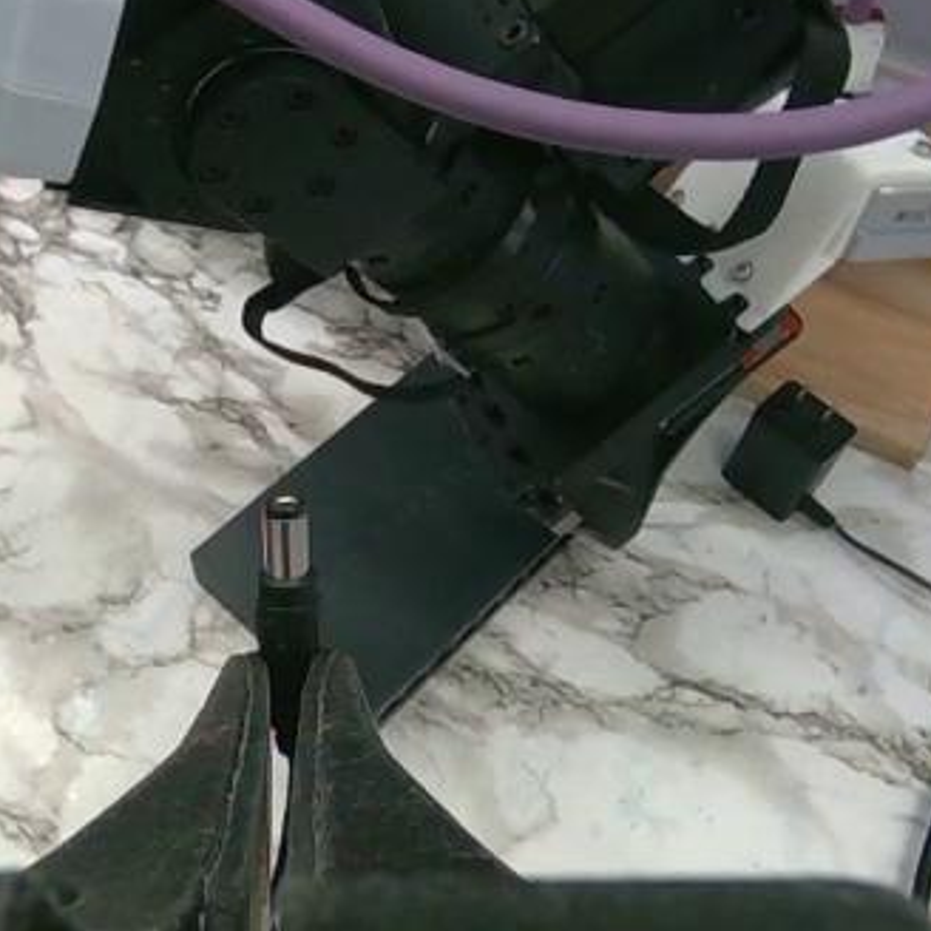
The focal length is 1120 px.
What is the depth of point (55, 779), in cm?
42.4
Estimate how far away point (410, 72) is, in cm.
20.1
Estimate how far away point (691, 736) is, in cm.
43.2
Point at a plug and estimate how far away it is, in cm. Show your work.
Pixel: (799, 438)
Opposite edges: (750, 501), (821, 402)
Size in pixels = √((821 - 750)² + (501 - 402)²) = 122 px
Actual size ≈ 5.3 cm
Distance = focal length · actual size / size in pixels = 1120 · 5.3 / 122 = 48.7 cm
